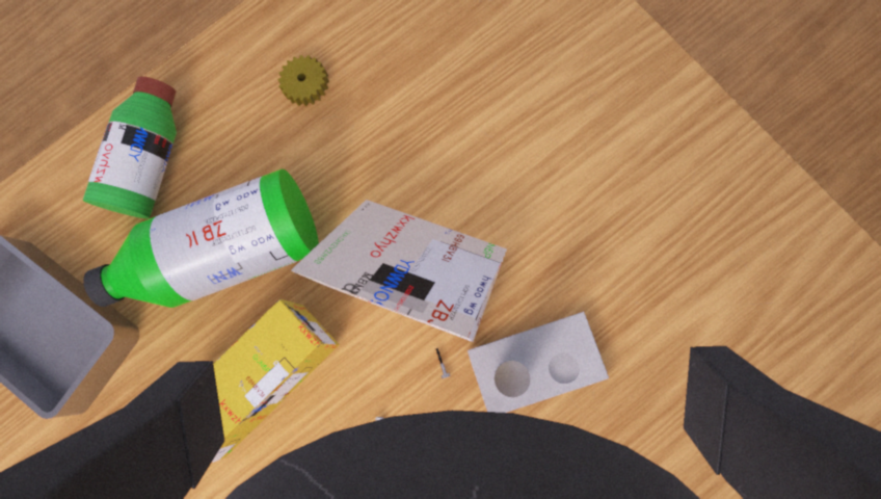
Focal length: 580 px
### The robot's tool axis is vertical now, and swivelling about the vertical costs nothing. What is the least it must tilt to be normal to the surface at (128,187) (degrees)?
Roughly 44 degrees

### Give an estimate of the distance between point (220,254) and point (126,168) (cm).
Roughly 11.6 cm

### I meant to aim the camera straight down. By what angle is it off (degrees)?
Roughly 12 degrees

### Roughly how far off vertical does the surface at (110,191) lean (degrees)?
Roughly 71 degrees

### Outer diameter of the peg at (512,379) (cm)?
Roughly 2.2 cm

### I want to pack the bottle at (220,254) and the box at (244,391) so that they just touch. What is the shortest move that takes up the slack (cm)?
Roughly 2.7 cm

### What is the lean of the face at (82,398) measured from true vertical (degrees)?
Roughly 0 degrees

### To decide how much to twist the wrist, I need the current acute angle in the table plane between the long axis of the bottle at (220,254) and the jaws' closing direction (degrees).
Roughly 18 degrees

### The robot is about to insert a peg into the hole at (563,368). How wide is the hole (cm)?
Roughly 2.2 cm

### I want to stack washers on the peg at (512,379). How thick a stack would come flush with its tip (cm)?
Roughly 6.7 cm

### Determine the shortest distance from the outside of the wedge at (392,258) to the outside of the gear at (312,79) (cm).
Roughly 9.7 cm

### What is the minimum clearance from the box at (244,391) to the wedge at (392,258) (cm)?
Roughly 2.5 cm

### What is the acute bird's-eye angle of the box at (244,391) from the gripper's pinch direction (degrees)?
Roughly 43 degrees

